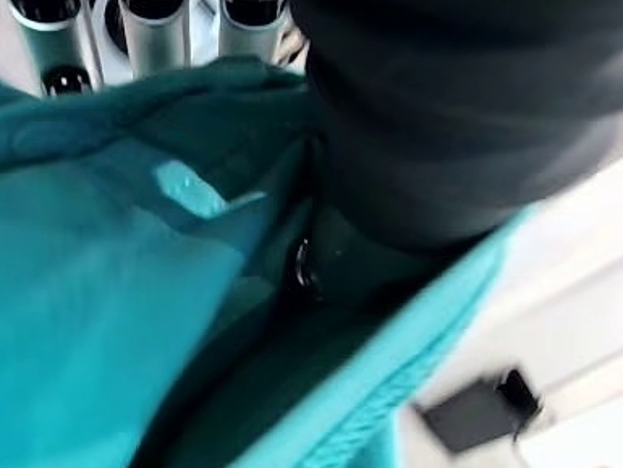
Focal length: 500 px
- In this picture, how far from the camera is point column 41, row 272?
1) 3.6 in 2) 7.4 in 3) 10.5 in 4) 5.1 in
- 1)
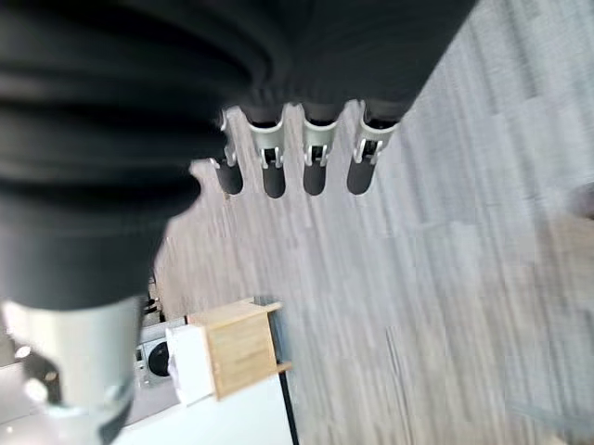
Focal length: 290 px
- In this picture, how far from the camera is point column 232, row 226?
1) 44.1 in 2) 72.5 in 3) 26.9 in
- 2)
